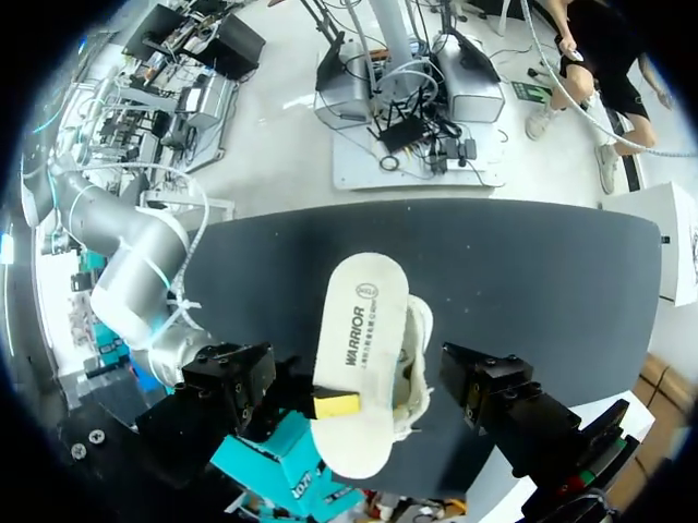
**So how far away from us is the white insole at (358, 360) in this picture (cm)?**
18

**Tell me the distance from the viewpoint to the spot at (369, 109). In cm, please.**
82

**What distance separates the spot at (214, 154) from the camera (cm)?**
131

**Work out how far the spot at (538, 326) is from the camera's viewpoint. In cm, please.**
26

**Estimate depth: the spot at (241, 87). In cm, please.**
130

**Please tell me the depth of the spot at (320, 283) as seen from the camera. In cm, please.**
37

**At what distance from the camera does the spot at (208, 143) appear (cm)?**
132

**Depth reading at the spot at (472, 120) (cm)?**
76

